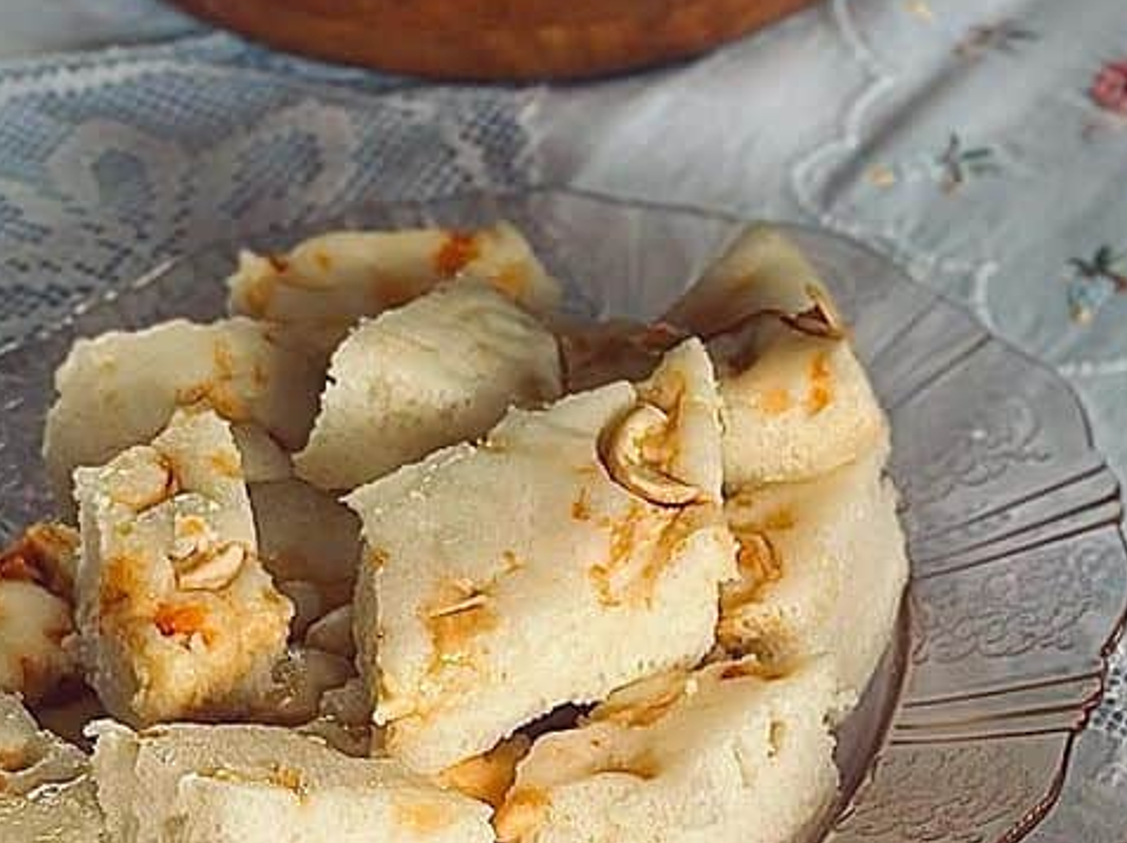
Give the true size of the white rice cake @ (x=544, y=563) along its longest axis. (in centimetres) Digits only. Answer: 8.5
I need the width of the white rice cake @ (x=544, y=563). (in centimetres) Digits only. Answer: 5.6
